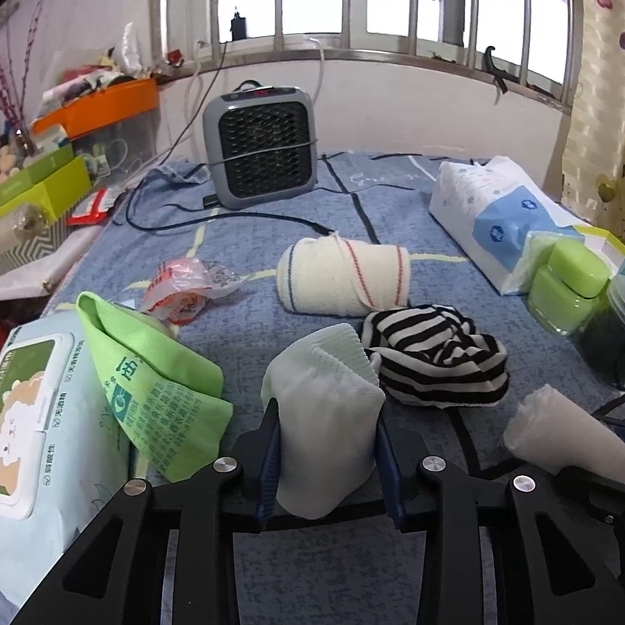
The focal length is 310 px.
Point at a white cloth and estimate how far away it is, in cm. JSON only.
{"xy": [322, 380], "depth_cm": 10.0}
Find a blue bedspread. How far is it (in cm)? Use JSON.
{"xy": [350, 577], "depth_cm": 9.0}
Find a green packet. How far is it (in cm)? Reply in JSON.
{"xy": [163, 391], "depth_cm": 11.0}
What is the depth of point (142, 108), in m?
0.419
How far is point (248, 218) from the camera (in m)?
0.278
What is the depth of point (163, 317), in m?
0.165
